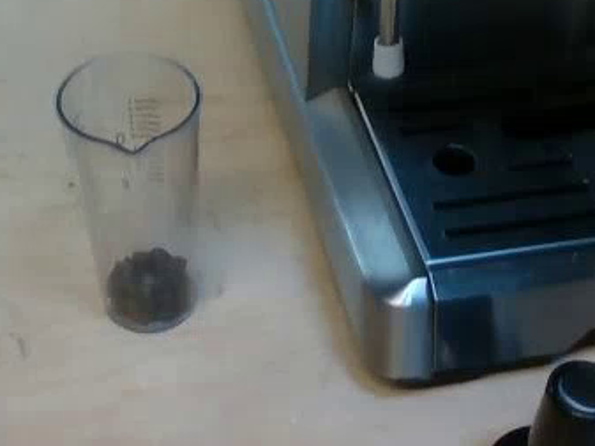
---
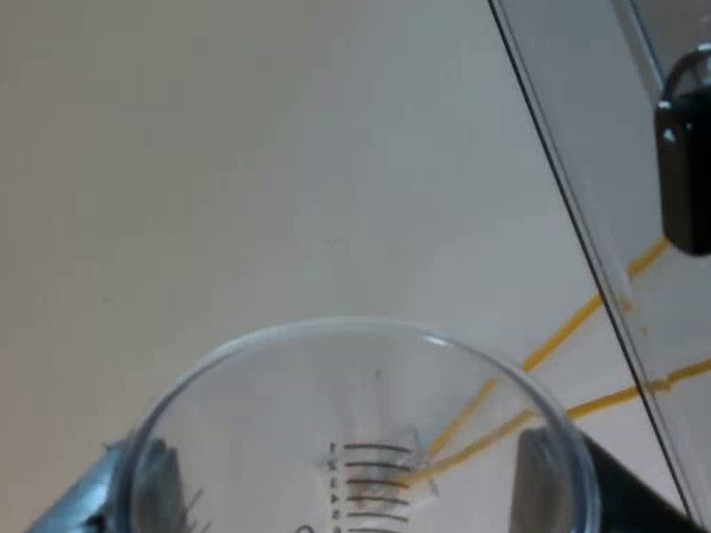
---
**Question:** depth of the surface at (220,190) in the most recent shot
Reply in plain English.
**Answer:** The picture puts the surface at (220,190) in the most recent shot at a depth of 775 mm.

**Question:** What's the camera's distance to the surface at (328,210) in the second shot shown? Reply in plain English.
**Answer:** Looking through the camera, the surface at (328,210) in the second shot shown is about 798 mm away.

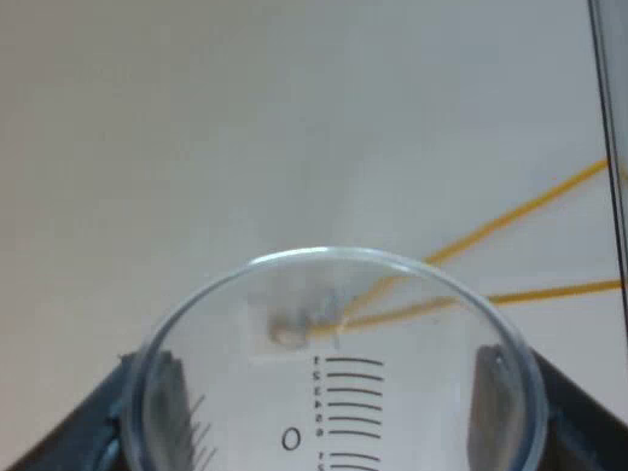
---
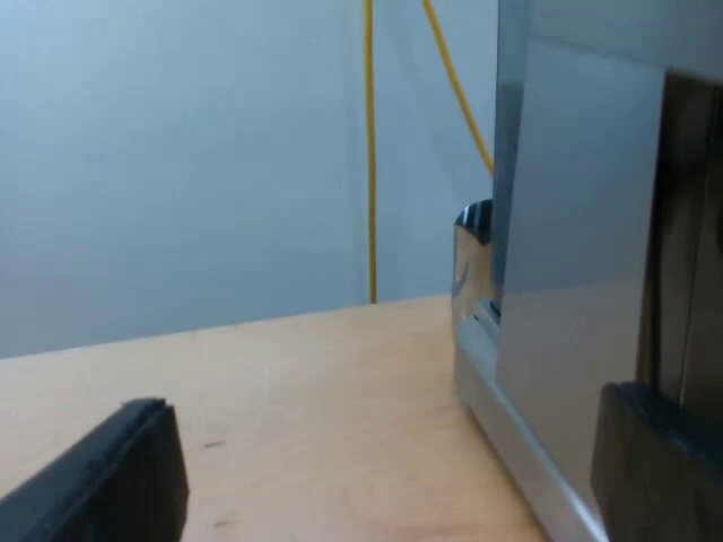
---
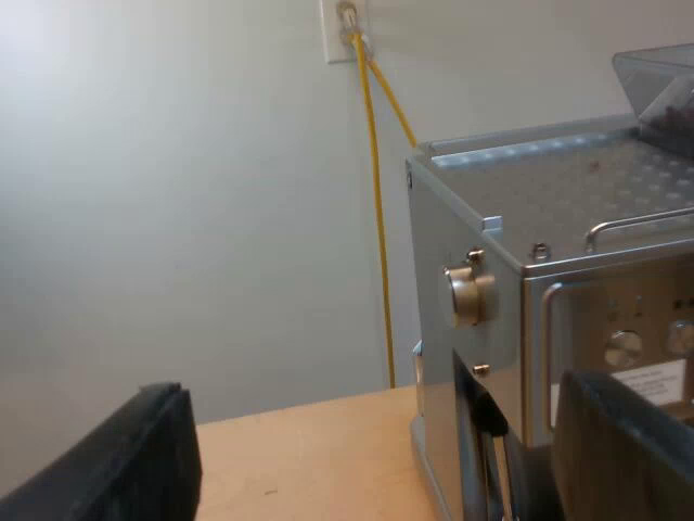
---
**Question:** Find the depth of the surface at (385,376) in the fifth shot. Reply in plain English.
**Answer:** The scene depth at the surface at (385,376) in the fifth shot is 1363 mm.

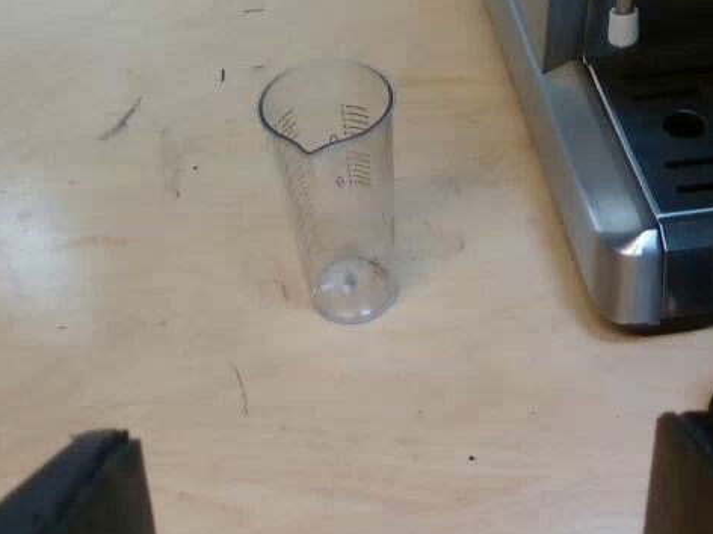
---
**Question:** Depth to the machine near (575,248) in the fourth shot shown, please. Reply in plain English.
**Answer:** The distance from the camera to the machine near (575,248) in the fourth shot shown is 259 mm.

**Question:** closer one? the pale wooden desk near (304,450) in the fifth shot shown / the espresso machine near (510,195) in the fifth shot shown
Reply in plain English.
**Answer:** Of the pale wooden desk near (304,450) in the fifth shot shown and the espresso machine near (510,195) in the fifth shot shown, the camera is closer to the espresso machine.

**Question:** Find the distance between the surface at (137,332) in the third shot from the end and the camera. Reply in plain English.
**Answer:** The camera is separated from the surface at (137,332) in the third shot from the end by 1029 mm.

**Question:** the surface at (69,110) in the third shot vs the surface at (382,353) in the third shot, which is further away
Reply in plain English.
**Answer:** Out of the surface at (69,110) in the third shot and the surface at (382,353) in the third shot, the one further from the camera is the surface at (69,110) in the third shot.

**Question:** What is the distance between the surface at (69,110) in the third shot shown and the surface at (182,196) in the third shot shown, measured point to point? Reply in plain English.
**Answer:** Between the surface at (69,110) in the third shot shown and the surface at (182,196) in the third shot shown, the distance is 138 mm.

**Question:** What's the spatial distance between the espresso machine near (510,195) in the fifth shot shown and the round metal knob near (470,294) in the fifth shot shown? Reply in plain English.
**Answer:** The distance separating the espresso machine near (510,195) in the fifth shot shown and the round metal knob near (470,294) in the fifth shot shown is roughly 68 mm.

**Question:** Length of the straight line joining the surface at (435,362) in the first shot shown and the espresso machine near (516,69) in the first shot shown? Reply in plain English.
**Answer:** Going straight from the surface at (435,362) in the first shot shown to the espresso machine near (516,69) in the first shot shown covers 152 mm.

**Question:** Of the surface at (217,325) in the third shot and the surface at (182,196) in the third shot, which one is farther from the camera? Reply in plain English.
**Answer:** Of the surface at (182,196) in the third shot and the surface at (217,325) in the third shot, the more remote from the camera is the surface at (182,196) in the third shot.

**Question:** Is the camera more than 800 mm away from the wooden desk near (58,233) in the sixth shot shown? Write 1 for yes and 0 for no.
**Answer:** 0

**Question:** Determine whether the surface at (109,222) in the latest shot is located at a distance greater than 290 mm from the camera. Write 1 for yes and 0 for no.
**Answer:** 1

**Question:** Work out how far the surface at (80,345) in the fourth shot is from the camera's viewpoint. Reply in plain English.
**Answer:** The surface at (80,345) in the fourth shot has a depth from the camera of 1015 mm.

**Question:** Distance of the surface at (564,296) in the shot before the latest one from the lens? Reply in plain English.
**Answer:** The range from the camera to the surface at (564,296) in the shot before the latest one is 294 mm.

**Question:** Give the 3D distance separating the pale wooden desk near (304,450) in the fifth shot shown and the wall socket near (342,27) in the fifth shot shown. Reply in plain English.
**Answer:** The wall socket near (342,27) in the fifth shot shown lies at a distance from the pale wooden desk near (304,450) in the fifth shot shown of about 723 mm.

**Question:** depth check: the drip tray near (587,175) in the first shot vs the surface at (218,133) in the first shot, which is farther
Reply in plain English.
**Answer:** Checking the drip tray near (587,175) in the first shot against the surface at (218,133) in the first shot, the farther from the camera turns out to be the surface at (218,133) in the first shot.

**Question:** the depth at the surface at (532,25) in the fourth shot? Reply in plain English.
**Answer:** Along the camera's viewing axis, the surface at (532,25) in the fourth shot is 277 mm out.

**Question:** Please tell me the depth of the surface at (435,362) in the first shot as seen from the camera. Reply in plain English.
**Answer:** The distance from the camera to the surface at (435,362) in the first shot is 417 mm.

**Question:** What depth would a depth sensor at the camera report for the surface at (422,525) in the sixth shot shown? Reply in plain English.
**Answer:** The scene depth at the surface at (422,525) in the sixth shot shown is 351 mm.

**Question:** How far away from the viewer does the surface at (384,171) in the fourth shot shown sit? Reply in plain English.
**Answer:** From the lens, the surface at (384,171) in the fourth shot shown is about 1010 mm away.

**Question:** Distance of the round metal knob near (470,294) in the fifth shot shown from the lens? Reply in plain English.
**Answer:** From the lens, the round metal knob near (470,294) in the fifth shot shown is about 371 mm away.

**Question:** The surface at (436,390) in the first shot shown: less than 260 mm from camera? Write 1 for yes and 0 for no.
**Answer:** 0

